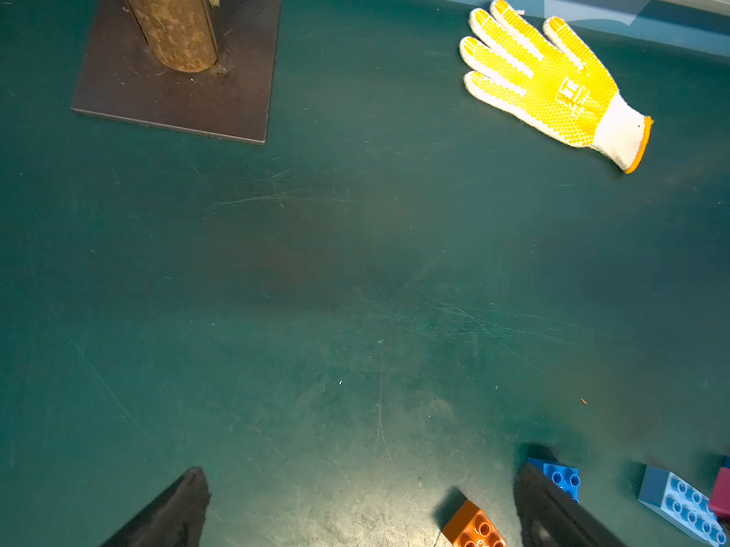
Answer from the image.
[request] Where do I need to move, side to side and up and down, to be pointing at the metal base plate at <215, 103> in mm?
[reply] left 124 mm, up 102 mm
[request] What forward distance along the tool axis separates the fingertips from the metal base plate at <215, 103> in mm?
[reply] 238 mm
